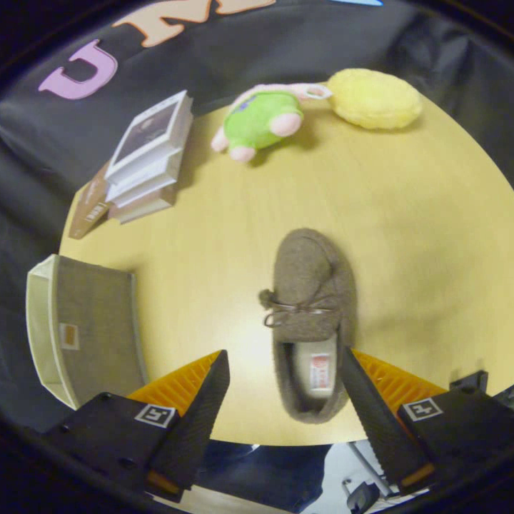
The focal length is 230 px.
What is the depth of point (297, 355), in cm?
21.9
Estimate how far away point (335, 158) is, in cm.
34.0
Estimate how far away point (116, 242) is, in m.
0.434
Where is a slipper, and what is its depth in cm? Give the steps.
Location: (310, 302)
Edge pixels: (266, 325), (354, 325)
Apparent size = 354 − 266 = 88 px
Actual size ≈ 8.6 cm
Depth = focal length × actual size / apparent size = 230 × 8.6 / 88 = 22.5 cm
